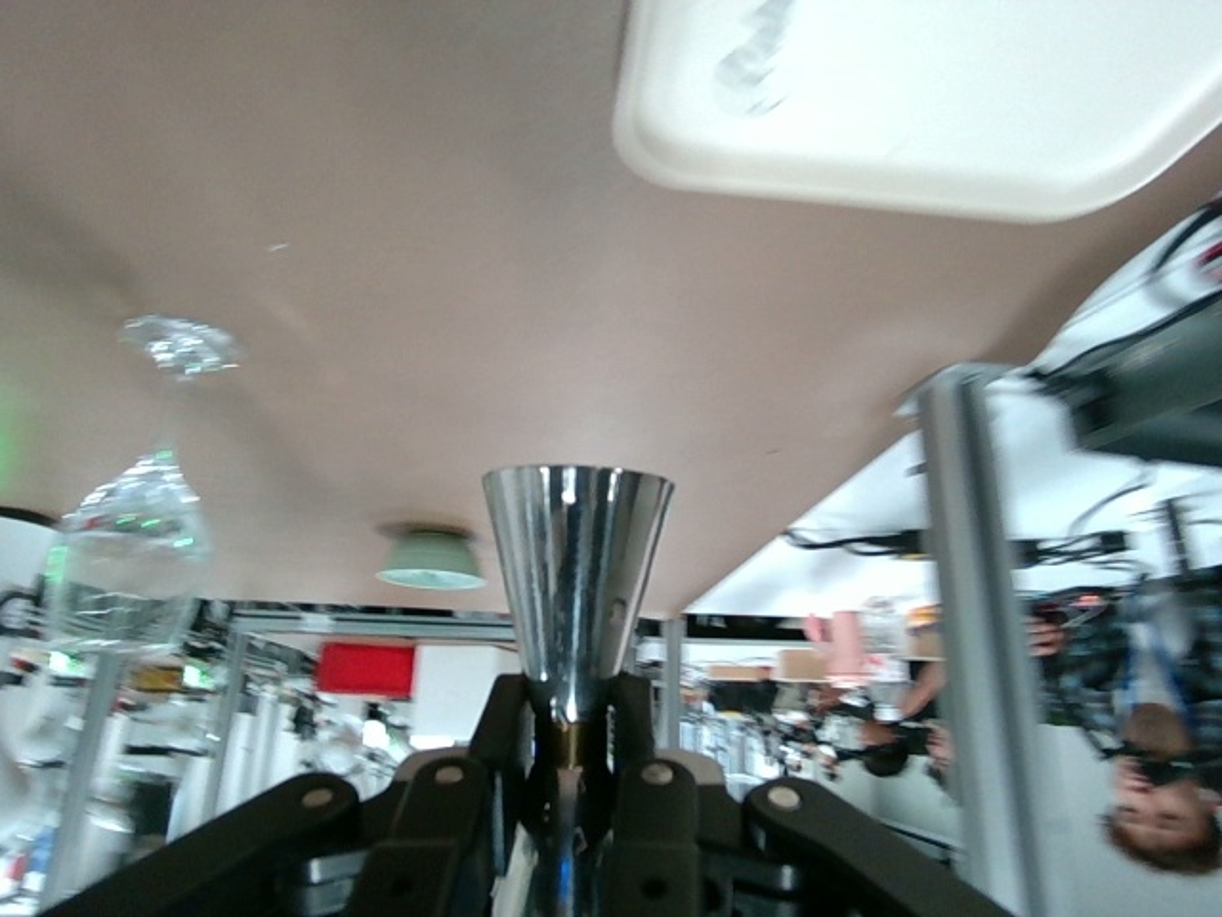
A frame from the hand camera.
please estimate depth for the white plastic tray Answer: 28.4 cm.
